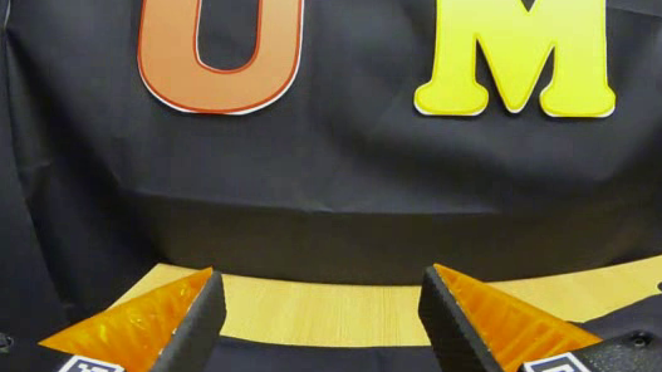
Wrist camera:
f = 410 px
Please report the distance between the lens and the surface at (260, 99).
=> 56.7cm
Checking: how far is the surface at (552, 48) from my camera right now?
=> 50.3cm
Distance of the surface at (260, 99) relative to the surface at (518, 91)?
=> 38.1cm
which one is more distant the surface at (168, 121) or the surface at (549, 43)
=> the surface at (168, 121)
Could you tell me how far apart the surface at (168, 121) and the surface at (540, 157) really are?
=> 58.2cm
The surface at (549, 43) and the surface at (112, 77): distance?
=> 69.1cm
